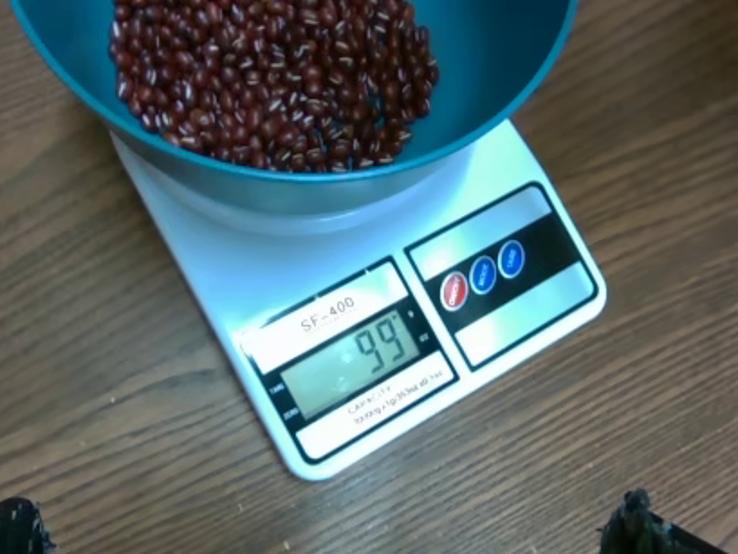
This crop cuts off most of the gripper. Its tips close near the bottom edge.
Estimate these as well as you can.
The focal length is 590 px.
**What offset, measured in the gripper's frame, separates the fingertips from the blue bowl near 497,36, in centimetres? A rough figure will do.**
6 centimetres to the right / 7 centimetres up / 16 centimetres forward

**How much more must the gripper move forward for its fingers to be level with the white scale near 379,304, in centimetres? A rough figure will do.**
14 centimetres

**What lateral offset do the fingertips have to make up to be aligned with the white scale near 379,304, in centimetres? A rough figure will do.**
2 centimetres to the right

